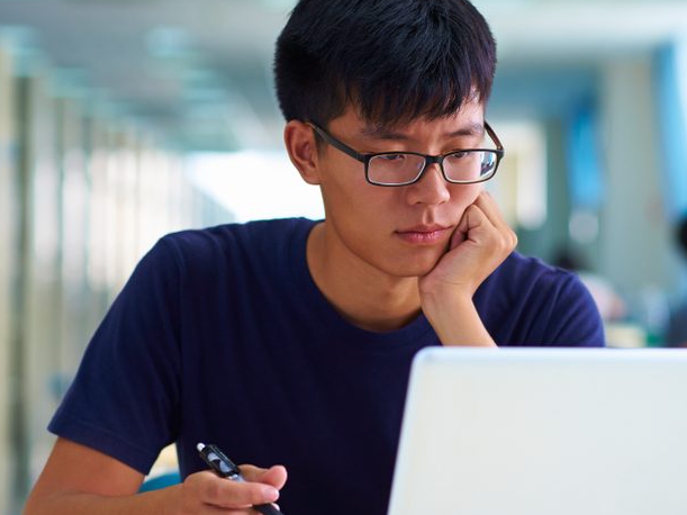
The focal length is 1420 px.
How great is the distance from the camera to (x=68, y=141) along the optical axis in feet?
39.3

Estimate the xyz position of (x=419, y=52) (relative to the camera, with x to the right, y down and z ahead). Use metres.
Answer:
(0.09, -0.23, 1.59)

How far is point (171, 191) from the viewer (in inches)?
826

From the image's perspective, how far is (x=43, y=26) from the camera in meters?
10.5

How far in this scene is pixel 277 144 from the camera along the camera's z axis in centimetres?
1983

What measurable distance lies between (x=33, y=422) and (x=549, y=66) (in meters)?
5.89

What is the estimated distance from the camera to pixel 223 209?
1225 inches

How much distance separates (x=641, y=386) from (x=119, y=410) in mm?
780

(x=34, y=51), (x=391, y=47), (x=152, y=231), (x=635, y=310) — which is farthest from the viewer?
(x=152, y=231)

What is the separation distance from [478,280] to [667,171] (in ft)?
29.6

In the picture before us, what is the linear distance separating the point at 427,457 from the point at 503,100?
14.3 m

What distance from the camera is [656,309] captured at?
8.93m

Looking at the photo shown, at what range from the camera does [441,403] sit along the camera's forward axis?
107 centimetres

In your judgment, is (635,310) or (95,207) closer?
(635,310)

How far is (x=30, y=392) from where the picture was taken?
9752 millimetres

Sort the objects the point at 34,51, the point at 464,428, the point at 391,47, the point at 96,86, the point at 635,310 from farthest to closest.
the point at 96,86, the point at 34,51, the point at 635,310, the point at 391,47, the point at 464,428

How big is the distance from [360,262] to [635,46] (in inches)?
405

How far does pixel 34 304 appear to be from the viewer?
397 inches

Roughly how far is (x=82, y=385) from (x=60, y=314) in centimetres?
1012

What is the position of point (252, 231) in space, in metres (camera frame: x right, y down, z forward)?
(-0.12, -0.04, 1.88)

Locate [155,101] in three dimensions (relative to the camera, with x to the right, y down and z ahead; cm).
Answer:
(-202, -167, 1525)

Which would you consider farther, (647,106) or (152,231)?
(152,231)

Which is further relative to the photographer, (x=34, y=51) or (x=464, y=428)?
(x=34, y=51)
